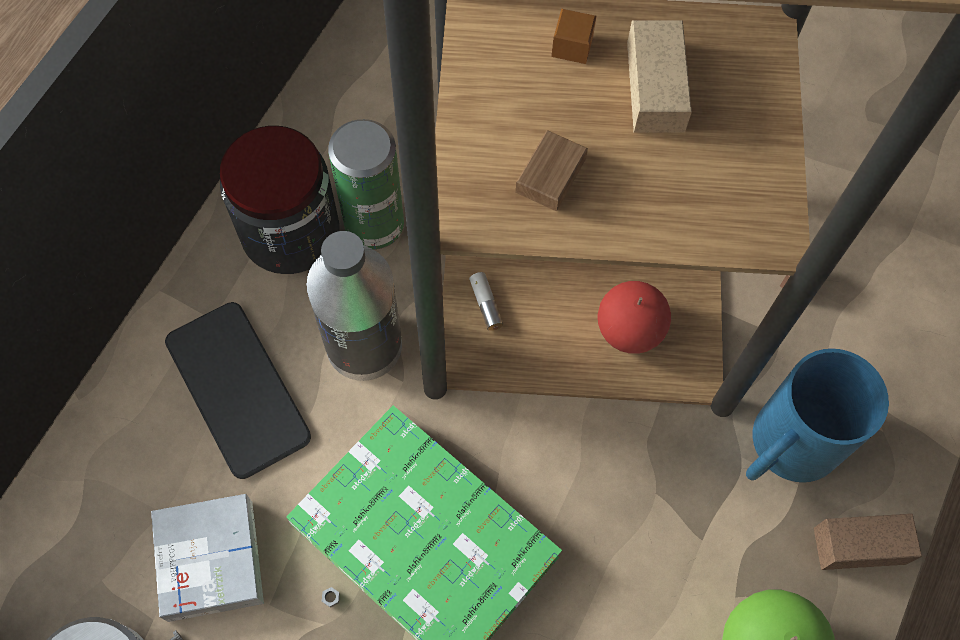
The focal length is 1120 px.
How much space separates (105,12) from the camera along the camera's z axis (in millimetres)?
871

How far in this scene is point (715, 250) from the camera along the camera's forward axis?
0.702 metres

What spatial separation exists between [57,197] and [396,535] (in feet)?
1.282

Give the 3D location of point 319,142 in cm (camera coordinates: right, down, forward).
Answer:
(-14.8, -16.4, 103.4)

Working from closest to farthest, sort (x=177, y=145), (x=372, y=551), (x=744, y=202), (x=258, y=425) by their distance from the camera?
(x=744, y=202) → (x=372, y=551) → (x=258, y=425) → (x=177, y=145)

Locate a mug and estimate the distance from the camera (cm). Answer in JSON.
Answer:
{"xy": [827, 407], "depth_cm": 93.0}

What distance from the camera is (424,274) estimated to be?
0.711 m

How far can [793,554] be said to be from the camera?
892mm

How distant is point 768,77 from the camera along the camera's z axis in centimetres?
75.2

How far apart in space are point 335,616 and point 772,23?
0.543 m

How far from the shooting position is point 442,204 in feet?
2.336

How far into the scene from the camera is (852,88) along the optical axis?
1.063 metres

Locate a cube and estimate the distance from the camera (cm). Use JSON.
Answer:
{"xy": [573, 36], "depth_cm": 73.4}

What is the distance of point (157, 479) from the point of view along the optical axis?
90.9 cm

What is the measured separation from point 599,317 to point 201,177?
0.460m

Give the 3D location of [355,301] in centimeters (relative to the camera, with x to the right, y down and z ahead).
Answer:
(-9.1, -1.3, 81.5)

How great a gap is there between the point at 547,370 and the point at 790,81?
31.7cm

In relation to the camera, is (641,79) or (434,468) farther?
(434,468)

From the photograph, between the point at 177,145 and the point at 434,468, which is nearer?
the point at 434,468
